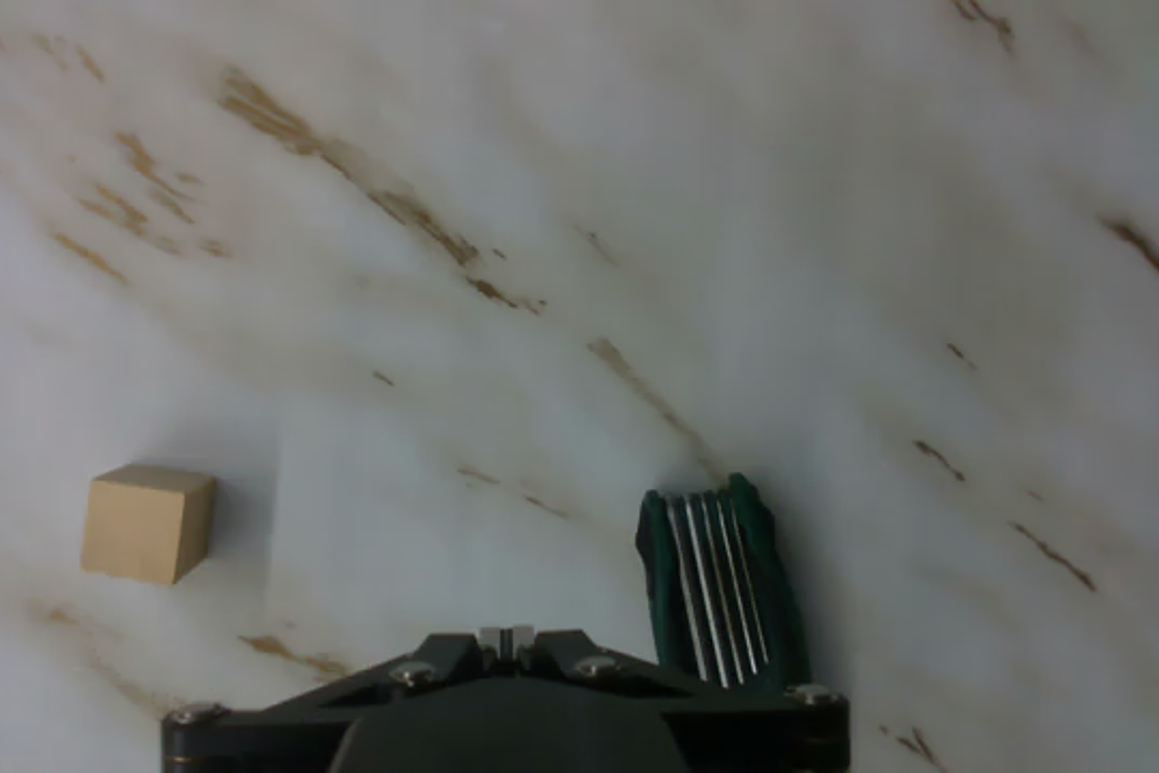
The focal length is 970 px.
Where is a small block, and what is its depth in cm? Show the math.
Location: (147, 529)
Edge pixels: (88, 515), (209, 532)
Apparent size = sqrt((209 - 88)**2 + (532 - 515)**2) = 122 px
True size ~ 3.8 cm
Depth = focal length * true size / apparent size = 970 * 3.8 / 122 = 30.2 cm
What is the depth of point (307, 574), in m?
0.335
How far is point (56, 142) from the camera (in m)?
0.324
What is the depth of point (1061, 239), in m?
0.324
